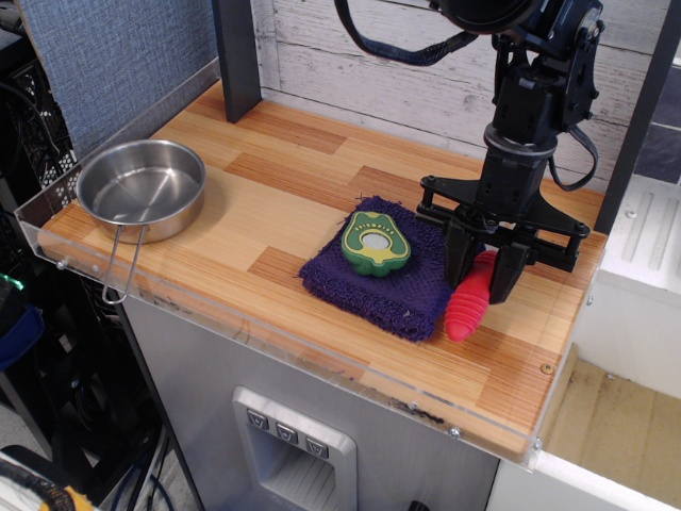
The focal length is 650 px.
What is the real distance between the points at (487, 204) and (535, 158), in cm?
4.4
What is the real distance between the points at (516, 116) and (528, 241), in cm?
7.8
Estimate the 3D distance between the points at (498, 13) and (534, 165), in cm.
12.0
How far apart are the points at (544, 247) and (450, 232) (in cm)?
5.6
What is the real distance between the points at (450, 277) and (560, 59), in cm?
15.6
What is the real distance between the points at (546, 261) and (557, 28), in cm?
14.6
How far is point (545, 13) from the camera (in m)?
0.287
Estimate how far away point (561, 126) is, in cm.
34.1
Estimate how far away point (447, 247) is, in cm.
40.4
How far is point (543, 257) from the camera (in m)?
0.386
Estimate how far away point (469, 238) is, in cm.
39.8
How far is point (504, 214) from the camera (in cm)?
37.7
